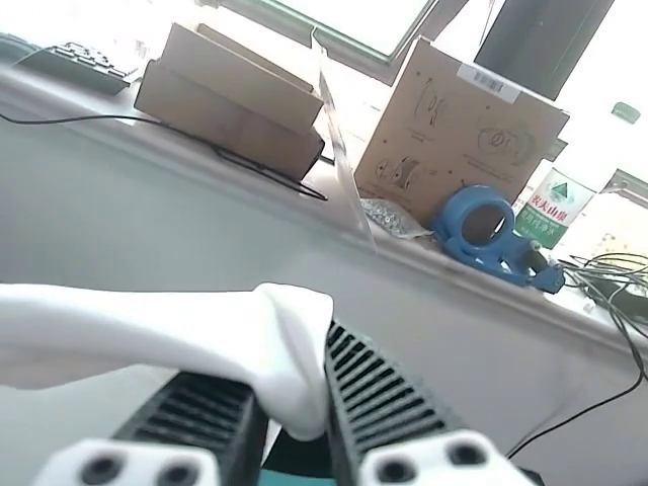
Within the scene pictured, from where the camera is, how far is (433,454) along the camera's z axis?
75 mm

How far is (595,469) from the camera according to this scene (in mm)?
645

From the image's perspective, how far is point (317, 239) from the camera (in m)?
0.502

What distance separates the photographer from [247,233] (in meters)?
0.500

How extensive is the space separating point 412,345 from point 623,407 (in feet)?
0.966

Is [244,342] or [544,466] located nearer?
[244,342]

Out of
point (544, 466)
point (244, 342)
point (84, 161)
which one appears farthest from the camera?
point (544, 466)

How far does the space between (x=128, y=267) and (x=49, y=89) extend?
198 mm

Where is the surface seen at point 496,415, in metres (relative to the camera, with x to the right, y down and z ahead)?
(0.239, 0.241, 0.619)

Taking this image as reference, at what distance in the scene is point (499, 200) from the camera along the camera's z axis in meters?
0.507

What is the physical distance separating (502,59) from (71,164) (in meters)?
0.499

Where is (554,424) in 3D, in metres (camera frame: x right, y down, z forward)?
(0.317, 0.254, 0.620)

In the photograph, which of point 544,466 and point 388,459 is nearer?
point 388,459

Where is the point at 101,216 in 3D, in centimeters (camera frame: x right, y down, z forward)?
(-23.1, -2.1, 49.2)

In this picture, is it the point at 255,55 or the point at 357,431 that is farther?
the point at 255,55

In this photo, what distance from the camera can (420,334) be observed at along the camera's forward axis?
0.558 meters

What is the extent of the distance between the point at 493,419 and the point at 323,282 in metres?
0.315

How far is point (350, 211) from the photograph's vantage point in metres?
0.516

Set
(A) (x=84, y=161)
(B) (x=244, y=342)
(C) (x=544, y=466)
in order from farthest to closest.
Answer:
(C) (x=544, y=466) > (A) (x=84, y=161) > (B) (x=244, y=342)

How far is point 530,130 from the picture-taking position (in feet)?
1.628

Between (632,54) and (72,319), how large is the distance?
2.692ft

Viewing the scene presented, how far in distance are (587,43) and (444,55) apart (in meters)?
0.210

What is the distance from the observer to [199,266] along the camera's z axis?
1.706 ft
